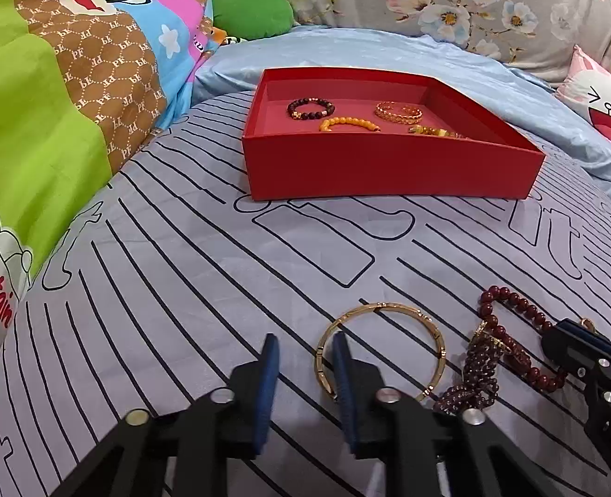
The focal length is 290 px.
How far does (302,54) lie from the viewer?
0.458 meters

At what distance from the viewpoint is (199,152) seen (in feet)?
0.835

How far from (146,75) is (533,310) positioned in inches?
17.57

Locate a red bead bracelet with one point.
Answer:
(518, 309)

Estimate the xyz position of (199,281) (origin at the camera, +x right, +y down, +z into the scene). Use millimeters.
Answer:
(-59, 18, 150)

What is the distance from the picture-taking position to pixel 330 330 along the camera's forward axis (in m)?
0.131

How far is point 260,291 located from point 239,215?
0.064m

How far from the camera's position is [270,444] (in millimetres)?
95

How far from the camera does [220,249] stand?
166 mm

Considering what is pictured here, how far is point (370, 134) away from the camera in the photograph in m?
0.161

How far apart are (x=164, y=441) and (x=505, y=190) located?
0.269 meters

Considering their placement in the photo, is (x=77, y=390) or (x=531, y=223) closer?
(x=77, y=390)

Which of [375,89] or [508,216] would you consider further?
[375,89]

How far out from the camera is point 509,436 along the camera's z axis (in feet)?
0.284

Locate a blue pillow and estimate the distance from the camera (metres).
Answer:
(397, 53), 0.561 metres

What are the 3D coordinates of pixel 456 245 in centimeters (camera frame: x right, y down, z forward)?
(9.8, -0.4, 16.7)

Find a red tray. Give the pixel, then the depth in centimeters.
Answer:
[388,177], 18.6 centimeters

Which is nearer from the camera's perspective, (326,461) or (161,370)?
(326,461)

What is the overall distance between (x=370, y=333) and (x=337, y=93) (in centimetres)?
33.8

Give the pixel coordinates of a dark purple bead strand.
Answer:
[474,375]

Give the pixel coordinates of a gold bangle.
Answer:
(381,351)

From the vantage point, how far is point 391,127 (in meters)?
0.294
